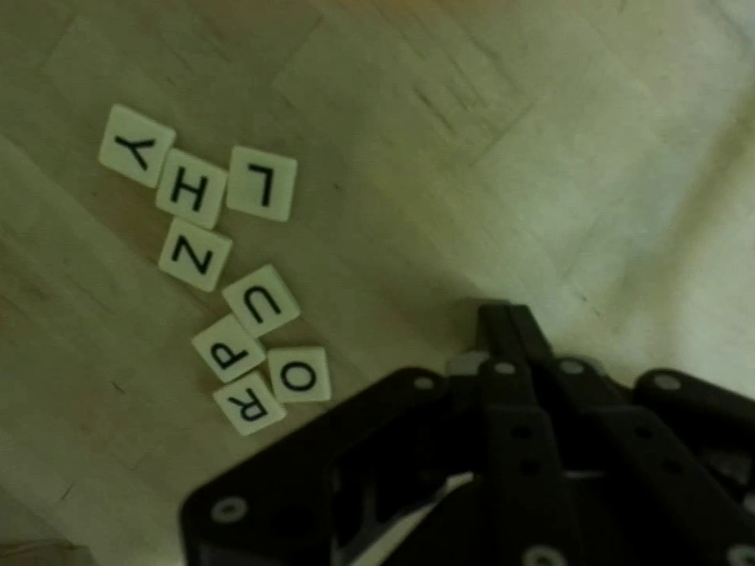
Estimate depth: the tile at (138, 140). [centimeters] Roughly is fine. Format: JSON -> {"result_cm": 17}
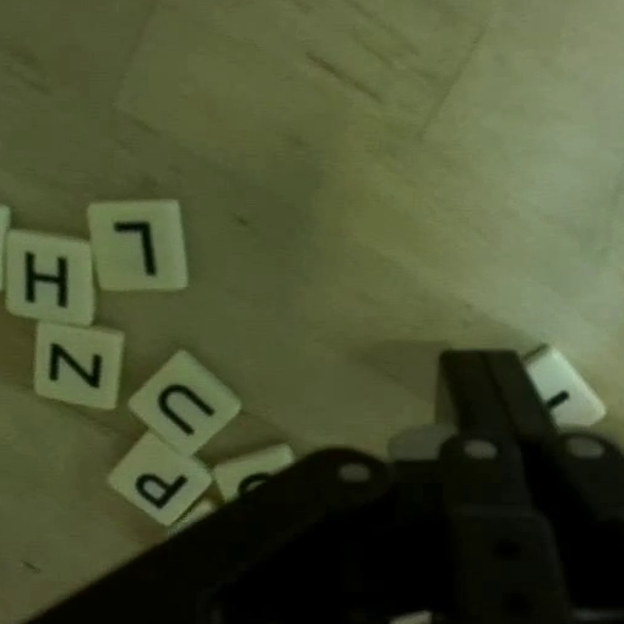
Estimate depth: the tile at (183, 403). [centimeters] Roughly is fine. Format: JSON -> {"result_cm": 20}
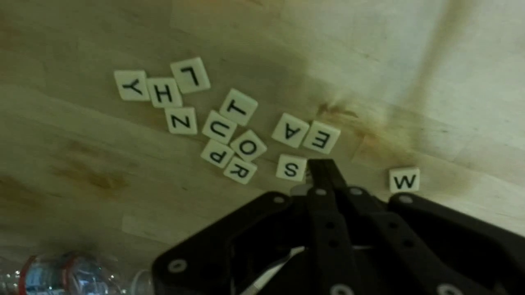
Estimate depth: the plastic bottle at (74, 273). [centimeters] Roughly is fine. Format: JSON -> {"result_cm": 25}
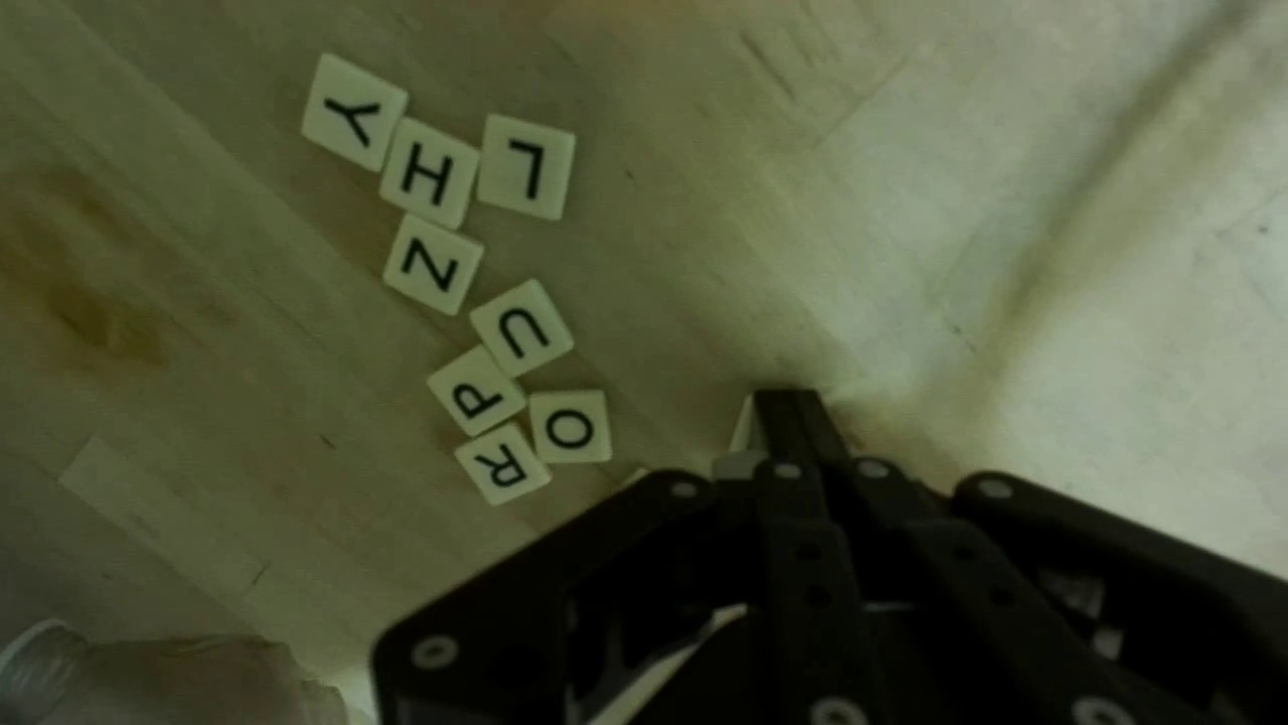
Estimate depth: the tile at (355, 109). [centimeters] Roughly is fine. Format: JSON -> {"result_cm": 16}
